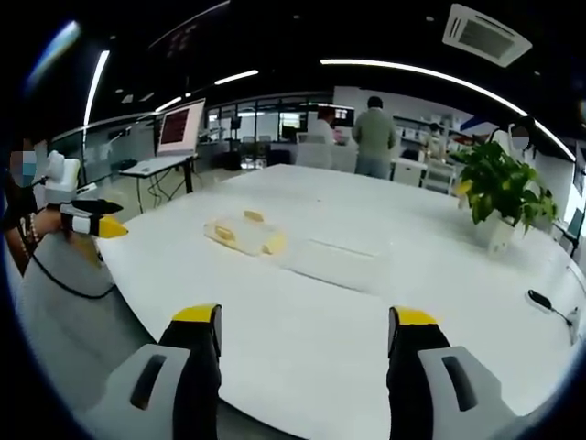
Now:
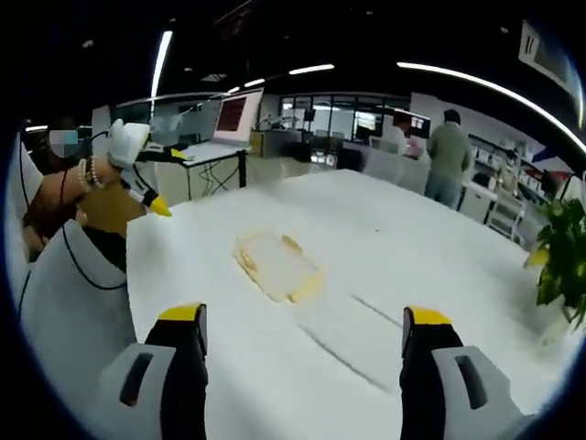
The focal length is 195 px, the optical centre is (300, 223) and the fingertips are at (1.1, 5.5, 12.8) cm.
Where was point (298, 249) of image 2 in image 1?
[260, 220]
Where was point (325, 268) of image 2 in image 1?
[286, 229]
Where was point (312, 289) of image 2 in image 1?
[281, 243]
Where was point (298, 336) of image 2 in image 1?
[282, 276]
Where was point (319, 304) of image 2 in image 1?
[290, 251]
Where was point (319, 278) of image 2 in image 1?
[283, 236]
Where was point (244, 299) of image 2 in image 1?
[228, 261]
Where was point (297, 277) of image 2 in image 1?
[265, 238]
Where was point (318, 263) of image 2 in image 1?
[277, 227]
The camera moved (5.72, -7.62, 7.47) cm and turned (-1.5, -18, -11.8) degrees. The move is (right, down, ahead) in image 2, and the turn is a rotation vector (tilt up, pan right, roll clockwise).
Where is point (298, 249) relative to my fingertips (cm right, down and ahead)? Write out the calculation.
Same point in image 1: (260, 220)
Lens distortion: small
With the camera's turn undone = (260, 220) rotated by (1.5, 18, 11.8) degrees = (323, 213)
Parallax in y = 213 - 249 = -36 px
Pixels from centre = 213 - 223 = -10 px
Depth = (focal length × move down - pixels from centre × move ahead) / parallax = (195 × (-7.62) - (-10) × 7.47) / (-36) = (-1485.9 - (-74.7)) / (-36) = -1411.2 / (-36) = 39.2 cm
Right of the camera = (x - centre x) × depth / focal length = (298 - 300) × 39.2 / 195 = -0.4 cm
Down from the camera = (y - centre y) × depth / focal length = (249 - 223) × 39.2 / 195 = 5.2 cm
Offset = (right, down, depth) - fingertips = (-0.4, 5.2, 39.2) - (1.1, 5.5, 12.8) = (-1.5, -0.3, 26.4) cm
Between the fingers? no
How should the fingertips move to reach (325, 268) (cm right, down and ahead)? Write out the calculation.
Same point in image 1: (286, 229)
Lens distortion: small
With the camera's turn undone = (286, 229) rotated by (1.5, 18, 11.8) degrees = (347, 227)
Parallax in y = 227 - 268 = -41 px
Pixels from centre = 227 - 223 = 4 px
Depth = (focal length × move down - pixels from centre × move ahead) / parallax = (195 × (-7.62) - 4 × 7.47) / (-41) = (-1485.9 - 29.88) / (-41) = -1515.78 / (-41) = 37.0 cm
Right of the camera ≈ 5.0 cm
Down from the camera ≈ 8.8 cm
Offset = (right, down, depth) - fingertips = (5.0, 8.8, 37.0) - (1.1, 5.5, 12.8) = (3.9, 3.3, 24.2) cm
Between the fingers? no
